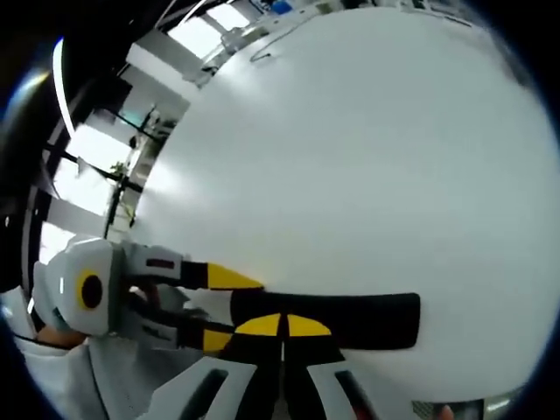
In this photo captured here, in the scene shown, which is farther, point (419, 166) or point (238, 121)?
point (238, 121)

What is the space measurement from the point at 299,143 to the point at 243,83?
0.343m

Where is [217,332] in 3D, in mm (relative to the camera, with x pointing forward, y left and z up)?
(115, 47, -79)

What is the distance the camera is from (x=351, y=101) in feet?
0.544

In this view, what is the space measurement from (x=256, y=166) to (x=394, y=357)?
0.759 feet

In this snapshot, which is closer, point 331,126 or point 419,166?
point 419,166

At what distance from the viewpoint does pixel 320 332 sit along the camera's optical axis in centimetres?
8.2

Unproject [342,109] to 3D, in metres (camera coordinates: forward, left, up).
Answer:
(0.169, -0.069, 0.131)

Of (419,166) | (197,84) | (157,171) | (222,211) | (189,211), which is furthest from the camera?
(197,84)

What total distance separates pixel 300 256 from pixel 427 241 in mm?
100

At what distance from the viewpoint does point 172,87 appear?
2.719 meters

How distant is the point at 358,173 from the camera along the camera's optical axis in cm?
14.1

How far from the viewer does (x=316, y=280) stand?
13.5cm

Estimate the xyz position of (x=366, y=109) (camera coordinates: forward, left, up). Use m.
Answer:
(0.152, -0.090, 0.124)

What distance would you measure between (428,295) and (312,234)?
4.02 inches

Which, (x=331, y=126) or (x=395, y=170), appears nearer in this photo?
(x=395, y=170)

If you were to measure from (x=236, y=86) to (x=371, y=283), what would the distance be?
524mm

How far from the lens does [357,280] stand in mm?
119

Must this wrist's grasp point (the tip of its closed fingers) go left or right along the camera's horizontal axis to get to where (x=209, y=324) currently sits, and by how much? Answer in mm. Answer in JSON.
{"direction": "left", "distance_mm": 67}

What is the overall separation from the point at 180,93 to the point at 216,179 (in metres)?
4.509

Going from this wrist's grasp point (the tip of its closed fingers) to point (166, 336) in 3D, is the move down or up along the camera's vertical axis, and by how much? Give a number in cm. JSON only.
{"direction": "down", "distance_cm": 2.8}

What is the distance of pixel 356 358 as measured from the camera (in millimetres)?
99

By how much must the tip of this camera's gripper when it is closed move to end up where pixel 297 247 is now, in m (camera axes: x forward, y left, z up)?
(0.025, -0.002, 0.038)

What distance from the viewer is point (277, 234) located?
16.7 centimetres

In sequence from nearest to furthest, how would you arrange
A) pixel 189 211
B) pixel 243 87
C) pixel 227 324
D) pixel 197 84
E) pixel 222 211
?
pixel 227 324, pixel 222 211, pixel 189 211, pixel 243 87, pixel 197 84

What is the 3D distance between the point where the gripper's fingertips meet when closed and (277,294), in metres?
0.017

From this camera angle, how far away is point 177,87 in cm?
271.9
